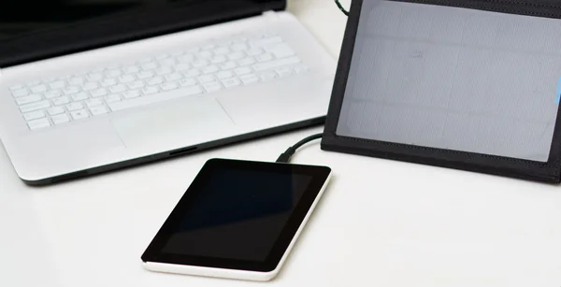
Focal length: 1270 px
Prompt: In the real world, how wide is the tablet, in millimetres?
Response: 110 millimetres

Prompt: How big is the laptop key near <154, 98> along its longest side, in millimetres?
Response: 90 millimetres

Prompt: What is the maximum extent of the laptop keyboard, in millimetres?
Response: 276 millimetres

Prompt: Tell me the width of the black tablet screen near <237, 214> in the real world. (in millimetres)
Response: 85 millimetres

Prompt: How wide is the black charging cable near <295, 147>, so I know how far to open the claw, in millimetres?
Response: 5 millimetres

Prompt: Which of these is closer to the viewer: the laptop keyboard or the tablet?
Response: the tablet

Prompt: Whats the length of the tablet
(in millimetres)
Response: 173 millimetres

